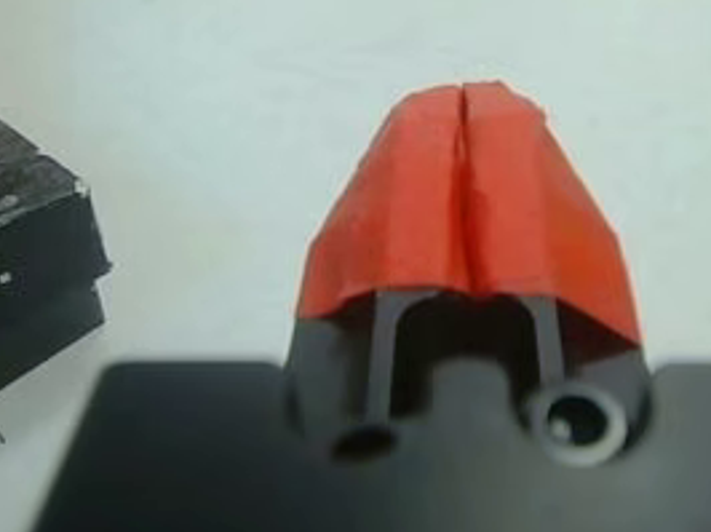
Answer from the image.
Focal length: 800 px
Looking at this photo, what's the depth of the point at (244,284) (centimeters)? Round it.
It's roughly 22 centimeters from the lens.
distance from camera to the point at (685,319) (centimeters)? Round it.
Its depth is about 22 centimeters.
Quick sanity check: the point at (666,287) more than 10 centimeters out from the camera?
Yes
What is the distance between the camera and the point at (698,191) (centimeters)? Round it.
Roughly 25 centimeters from the viewpoint.
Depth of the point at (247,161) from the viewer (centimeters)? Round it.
Roughly 25 centimeters.
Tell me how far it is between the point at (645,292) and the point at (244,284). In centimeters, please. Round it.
Roughly 11 centimeters in a straight line.
